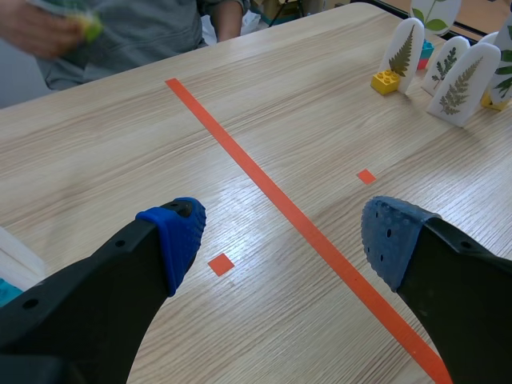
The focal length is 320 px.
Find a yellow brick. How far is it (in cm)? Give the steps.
Pixel: (385, 82)
Opposite edges: (372, 86), (399, 77)
Size in pixels = sqrt((399 - 372)^2 + (86 - 77)^2) = 28 px
Physical size ≈ 4.4 cm
Depth = focal length * physical size / size in pixels = 320 * 4.4 / 28 = 50.3 cm
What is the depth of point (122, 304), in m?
0.085
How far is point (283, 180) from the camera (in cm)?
39.9
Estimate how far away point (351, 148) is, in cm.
44.0
